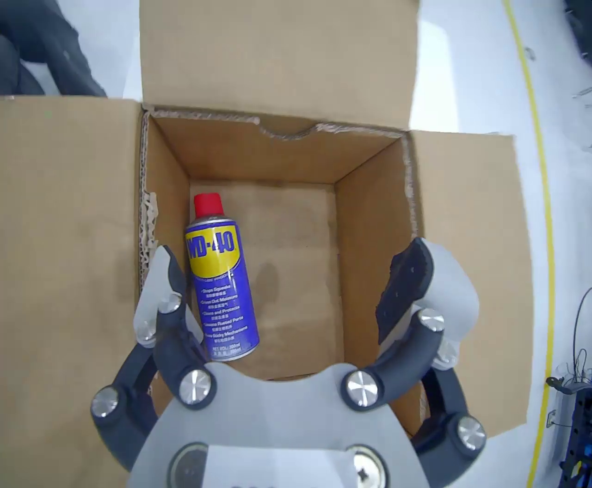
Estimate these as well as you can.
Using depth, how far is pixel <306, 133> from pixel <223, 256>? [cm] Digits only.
15.6
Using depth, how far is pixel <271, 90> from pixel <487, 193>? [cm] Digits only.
22.8
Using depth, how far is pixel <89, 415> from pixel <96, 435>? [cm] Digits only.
1.5
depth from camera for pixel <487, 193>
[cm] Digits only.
20.6
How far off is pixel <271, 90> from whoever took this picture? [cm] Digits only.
17.4
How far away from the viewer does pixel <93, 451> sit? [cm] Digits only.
13.0
